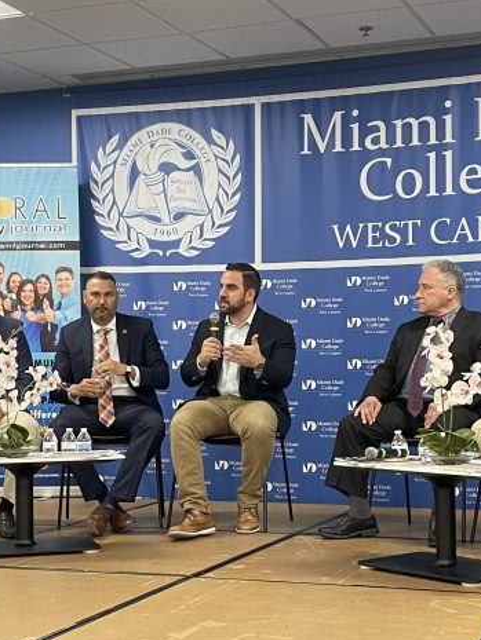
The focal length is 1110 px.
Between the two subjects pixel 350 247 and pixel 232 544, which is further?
pixel 350 247

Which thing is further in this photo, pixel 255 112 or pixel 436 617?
pixel 255 112

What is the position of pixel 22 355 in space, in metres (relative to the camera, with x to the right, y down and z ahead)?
(-1.00, 0.17, 5.18)

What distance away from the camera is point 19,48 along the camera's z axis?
6.37 metres

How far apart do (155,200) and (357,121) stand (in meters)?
1.35

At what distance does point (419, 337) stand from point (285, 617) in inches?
82.5

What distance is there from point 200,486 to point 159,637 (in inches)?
80.3

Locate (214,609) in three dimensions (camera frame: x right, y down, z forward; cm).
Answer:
(-8, 86, 328)

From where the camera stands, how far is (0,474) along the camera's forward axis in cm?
702

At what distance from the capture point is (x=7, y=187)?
6.91 meters

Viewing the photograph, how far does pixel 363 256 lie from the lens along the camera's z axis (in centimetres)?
654

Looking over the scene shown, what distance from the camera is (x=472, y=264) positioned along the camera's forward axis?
20.7ft

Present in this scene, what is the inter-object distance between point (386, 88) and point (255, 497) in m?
2.68

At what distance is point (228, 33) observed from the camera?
6137 millimetres

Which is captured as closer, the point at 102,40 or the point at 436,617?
the point at 436,617

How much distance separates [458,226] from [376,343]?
0.82 m

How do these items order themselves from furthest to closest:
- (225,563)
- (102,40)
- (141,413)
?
(102,40)
(141,413)
(225,563)

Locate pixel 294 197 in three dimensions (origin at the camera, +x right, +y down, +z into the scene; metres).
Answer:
(0.33, -0.74, 6.71)

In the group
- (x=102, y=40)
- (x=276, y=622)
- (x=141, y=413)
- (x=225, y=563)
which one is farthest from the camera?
(x=102, y=40)

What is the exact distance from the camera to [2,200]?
272 inches

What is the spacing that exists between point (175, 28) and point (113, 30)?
336 mm

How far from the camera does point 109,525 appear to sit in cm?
513

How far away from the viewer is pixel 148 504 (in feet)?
20.9
